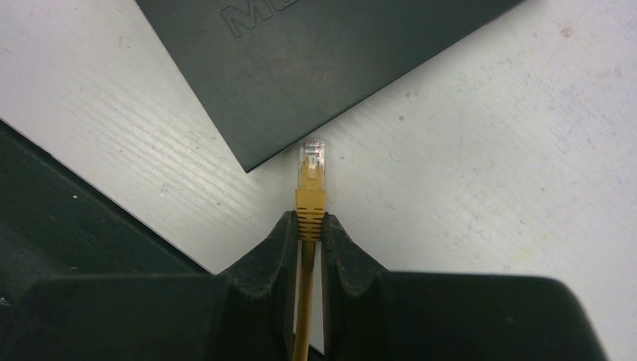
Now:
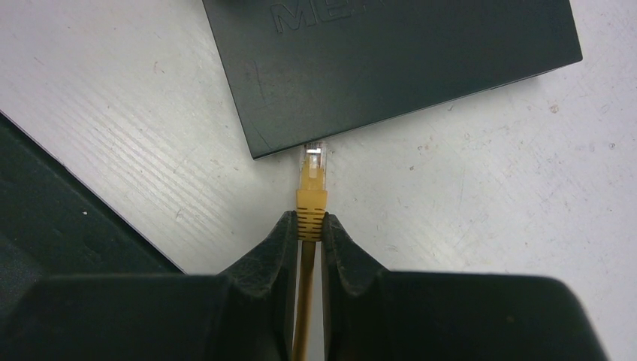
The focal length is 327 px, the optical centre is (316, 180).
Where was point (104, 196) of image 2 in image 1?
[89, 179]
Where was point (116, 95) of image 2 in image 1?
[86, 77]
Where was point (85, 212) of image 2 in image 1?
[75, 196]
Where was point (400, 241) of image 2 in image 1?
[395, 198]
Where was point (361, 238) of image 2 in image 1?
[353, 198]
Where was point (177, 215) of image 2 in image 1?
[162, 190]
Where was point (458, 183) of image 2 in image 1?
[456, 130]
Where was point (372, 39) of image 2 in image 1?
out of view
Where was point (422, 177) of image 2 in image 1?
[414, 127]
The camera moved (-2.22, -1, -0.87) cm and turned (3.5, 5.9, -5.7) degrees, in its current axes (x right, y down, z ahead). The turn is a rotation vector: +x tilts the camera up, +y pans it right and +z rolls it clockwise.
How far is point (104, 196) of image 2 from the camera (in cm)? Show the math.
Match in image 1: (89, 179)
Lens distortion: small
With the camera's turn undone = (89, 179) rotated by (-3.5, -5.9, 5.7) degrees = (36, 174)
Shift in x = 36 - 104 = -68 px
Pixels from centre = 36 - 316 = -280 px
Depth = (focal length * move right - pixels from centre * move ahead) / shift = (327 * (-2.22) - (-280) * (-0.87)) / (-68) = (-725.94 - 243.6) / (-68) = -969.54 / (-68) = 14.3 cm
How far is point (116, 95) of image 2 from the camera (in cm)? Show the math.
Match in image 1: (86, 77)
Lens distortion: small
With the camera's turn undone = (86, 77) rotated by (-3.5, -5.9, 5.7) degrees = (49, 66)
Shift in x = 49 - 116 = -67 px
Pixels from centre = 49 - 316 = -267 px
Depth = (focal length * move right - pixels from centre * move ahead) / shift = (327 * (-2.22) - (-267) * (-0.87)) / (-67) = (-725.94 - 232.29) / (-67) = -958.23 / (-67) = 14.3 cm
